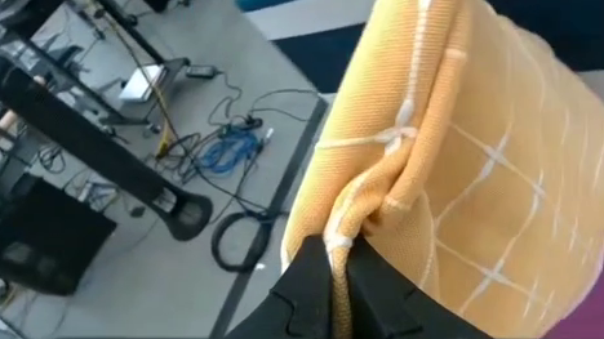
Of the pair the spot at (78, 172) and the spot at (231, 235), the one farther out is the spot at (78, 172).
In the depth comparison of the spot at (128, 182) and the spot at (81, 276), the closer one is the spot at (128, 182).
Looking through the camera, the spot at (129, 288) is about 2.18 m away.
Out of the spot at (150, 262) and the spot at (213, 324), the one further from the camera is the spot at (150, 262).
